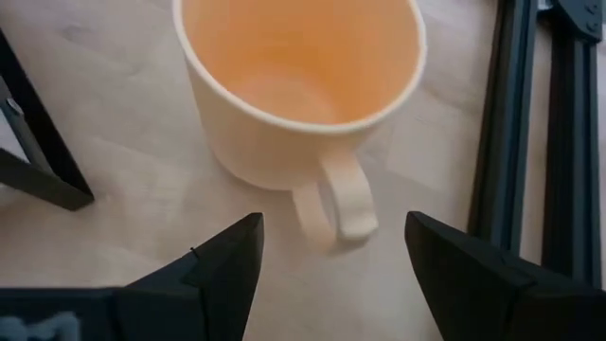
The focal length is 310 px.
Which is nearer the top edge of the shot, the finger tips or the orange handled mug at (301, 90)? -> The orange handled mug at (301, 90) is closer to the top edge than the finger tips.
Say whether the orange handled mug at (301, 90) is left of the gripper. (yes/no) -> Yes
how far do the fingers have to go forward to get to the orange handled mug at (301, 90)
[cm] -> 9.3 cm from the fingertips.
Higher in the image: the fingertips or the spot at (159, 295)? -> In the image, the fingertips appear higher than the spot at (159, 295).
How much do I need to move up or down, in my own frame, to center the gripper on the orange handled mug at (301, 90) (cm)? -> The orange handled mug at (301, 90) is 3.7 cm up.
